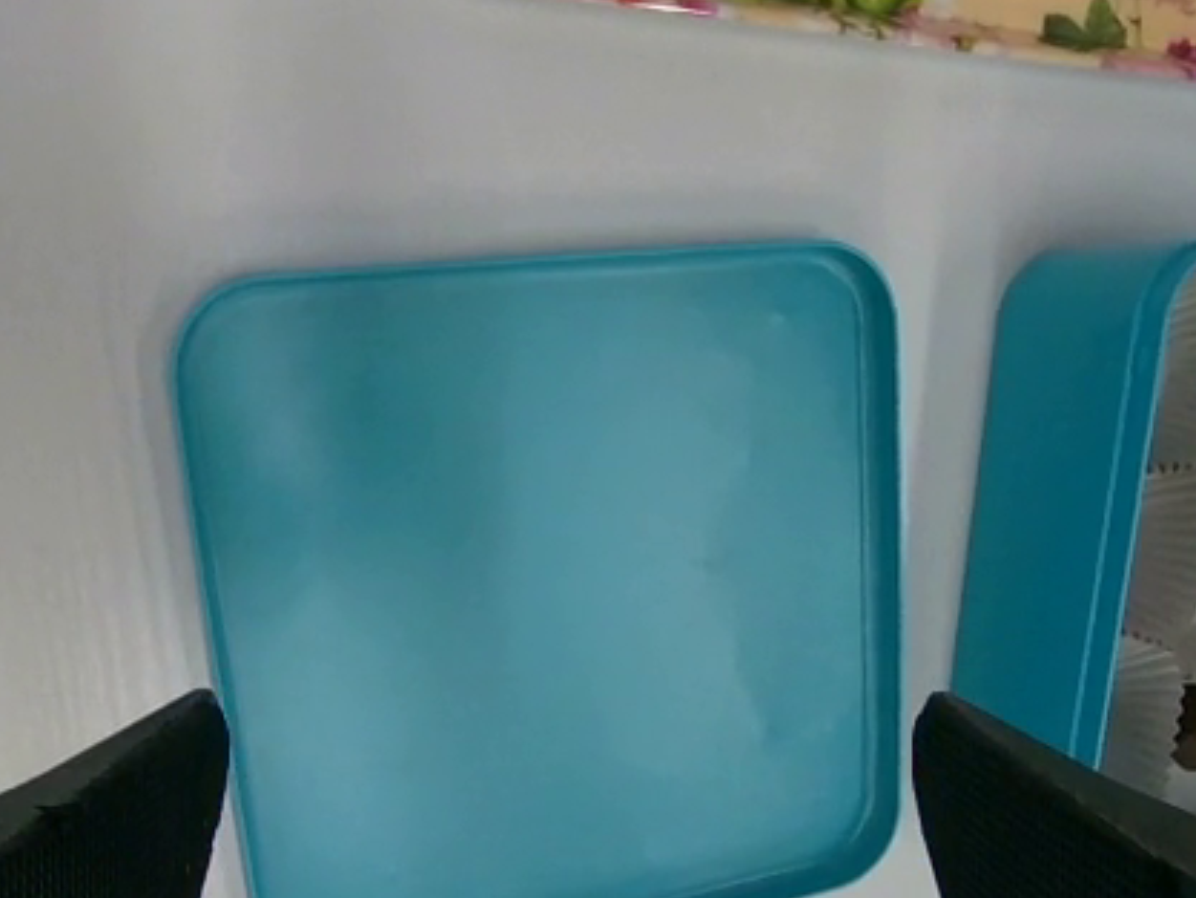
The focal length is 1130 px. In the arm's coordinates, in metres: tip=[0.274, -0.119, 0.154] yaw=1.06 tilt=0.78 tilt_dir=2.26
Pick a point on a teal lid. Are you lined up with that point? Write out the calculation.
Teal lid: at (537, 615)
Going straight down, the gripper lands at: (382, 573)
Error right in the picture: about 0.040 m
Error up in the picture: about -0.013 m
Picture right, in the arm's axes = (cos(yaw), sin(yaw)) = (cos(1.06), sin(1.06)) = (0.489, 0.872)
Picture up, in the arm's axes = (-sin(yaw), cos(yaw)) = (-0.872, 0.489)
Move = error right * picture right + error up * picture up = 0.040 * (0.489, 0.872) + (-0.013) * (-0.872, 0.489) = (0.031, 0.029) m
New position = tip + move = (0.274, -0.119) + (0.031, 0.029) = (0.305, -0.090) m
Distance to move = sqrt(0.031^2 + 0.029^2) = 0.042 m
Lined up (within 0.02 m)? 0.042 >= 0.02, so no
